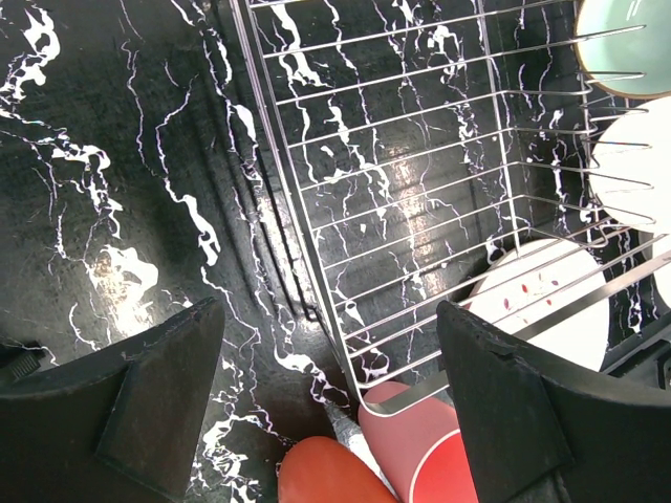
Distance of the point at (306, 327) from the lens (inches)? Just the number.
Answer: 13.1
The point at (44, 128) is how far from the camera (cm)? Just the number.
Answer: 24.5
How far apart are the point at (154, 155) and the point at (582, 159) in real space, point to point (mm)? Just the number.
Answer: 409
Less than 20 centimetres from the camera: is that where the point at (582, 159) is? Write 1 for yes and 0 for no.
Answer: 0
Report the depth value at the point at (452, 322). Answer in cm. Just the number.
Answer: 13.5
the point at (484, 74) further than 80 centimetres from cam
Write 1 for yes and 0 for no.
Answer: 0
